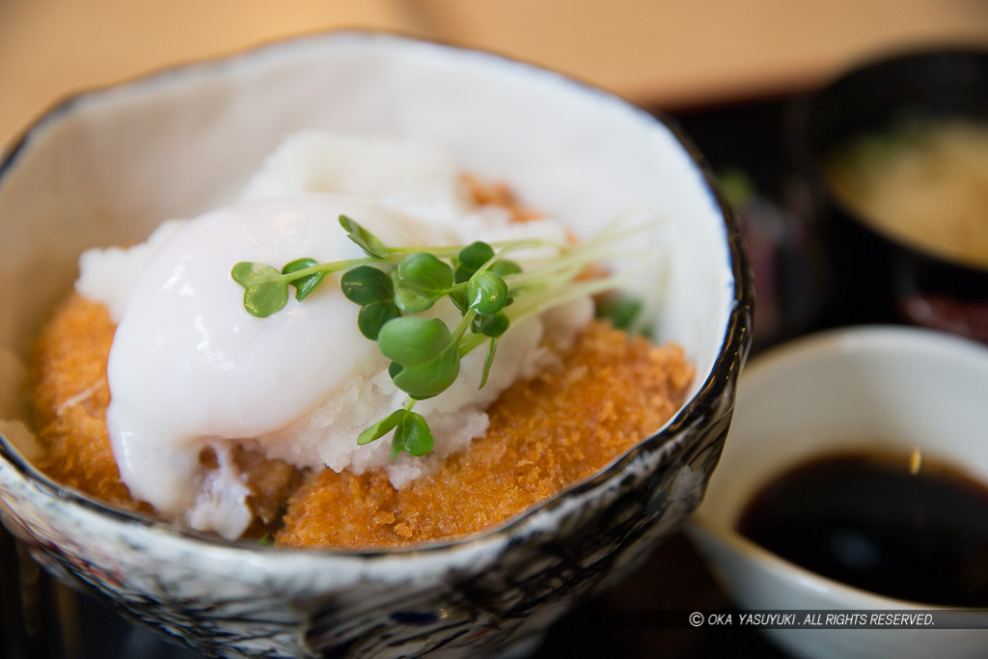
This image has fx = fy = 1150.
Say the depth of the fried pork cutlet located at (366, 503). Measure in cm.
20 cm

